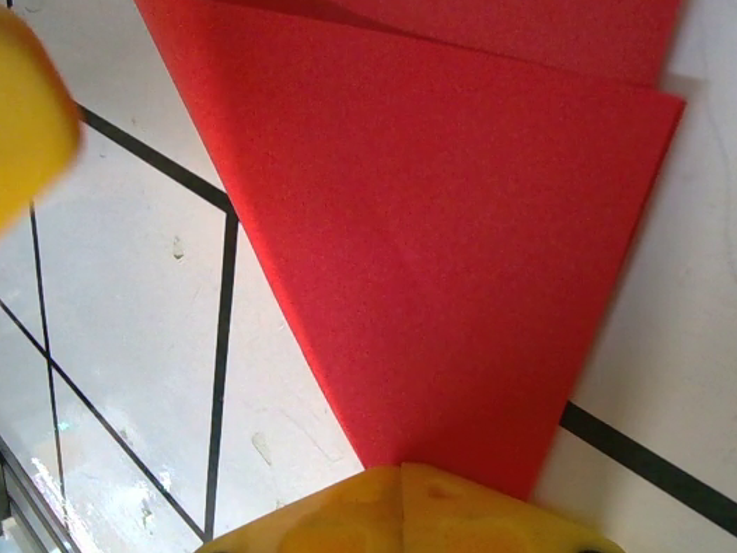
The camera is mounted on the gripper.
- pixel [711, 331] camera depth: 5.6 cm
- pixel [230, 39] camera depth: 9.1 cm
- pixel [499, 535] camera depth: 6.9 cm
